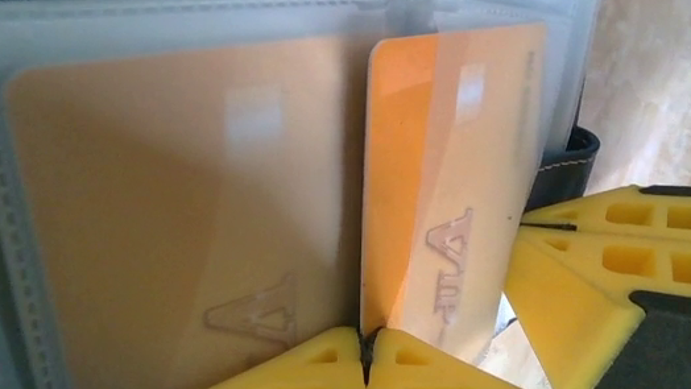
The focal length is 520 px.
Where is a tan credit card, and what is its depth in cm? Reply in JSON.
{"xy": [194, 177], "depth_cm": 6.8}
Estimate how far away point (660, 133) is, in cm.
22.8
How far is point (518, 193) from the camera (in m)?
0.124
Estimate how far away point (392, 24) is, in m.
0.085
